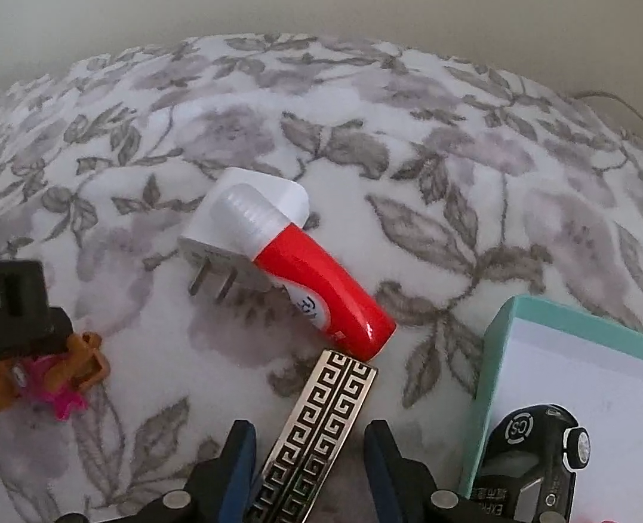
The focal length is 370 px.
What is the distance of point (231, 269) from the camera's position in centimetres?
14.7

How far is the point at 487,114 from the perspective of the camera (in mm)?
234

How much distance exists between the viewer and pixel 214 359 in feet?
0.447

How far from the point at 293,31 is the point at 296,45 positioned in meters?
0.057

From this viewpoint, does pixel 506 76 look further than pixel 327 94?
Yes

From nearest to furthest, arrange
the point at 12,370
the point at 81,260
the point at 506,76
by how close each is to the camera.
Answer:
1. the point at 12,370
2. the point at 81,260
3. the point at 506,76

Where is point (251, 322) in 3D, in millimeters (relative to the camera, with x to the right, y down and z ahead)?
(-28, 24, 145)

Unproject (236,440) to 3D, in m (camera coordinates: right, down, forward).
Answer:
(-0.025, 0.052, 0.096)

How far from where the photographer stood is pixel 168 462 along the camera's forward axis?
11.2 cm

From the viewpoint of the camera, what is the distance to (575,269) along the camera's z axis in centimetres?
15.8

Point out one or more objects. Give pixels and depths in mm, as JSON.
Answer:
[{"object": "black toy car", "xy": [533, 469], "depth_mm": 80}, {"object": "white cap", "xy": [251, 217], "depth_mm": 120}, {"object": "teal box", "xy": [497, 367], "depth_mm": 102}, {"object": "white plug adapter", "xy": [285, 196], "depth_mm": 149}, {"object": "pup", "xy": [37, 379], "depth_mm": 110}]

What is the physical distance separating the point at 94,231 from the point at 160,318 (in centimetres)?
7.8

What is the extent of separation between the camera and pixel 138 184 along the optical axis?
0.630ft

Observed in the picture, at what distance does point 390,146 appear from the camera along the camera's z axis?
0.191m

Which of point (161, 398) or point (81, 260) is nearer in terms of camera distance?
point (161, 398)

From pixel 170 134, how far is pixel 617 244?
29.0cm

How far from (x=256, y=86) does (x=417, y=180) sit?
0.493 feet

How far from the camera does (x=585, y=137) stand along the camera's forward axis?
0.762 ft
